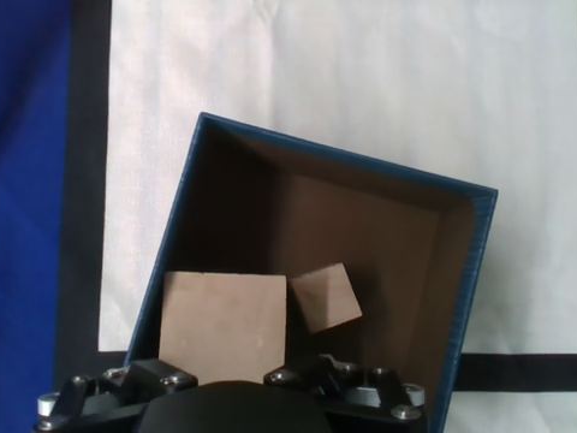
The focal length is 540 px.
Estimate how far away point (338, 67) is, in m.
0.340
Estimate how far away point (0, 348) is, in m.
0.321
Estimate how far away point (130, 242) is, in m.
0.329
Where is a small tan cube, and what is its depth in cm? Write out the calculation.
Location: (323, 290)
Edge pixels: (315, 271), (336, 325)
Size in the image = sqrt((336 - 315)^2 + (325 - 271)^2) = 58 px
True size: about 3.0 cm
Depth = focal length * true size / size in the image = 540 * 3.0 / 58 = 27.9 cm
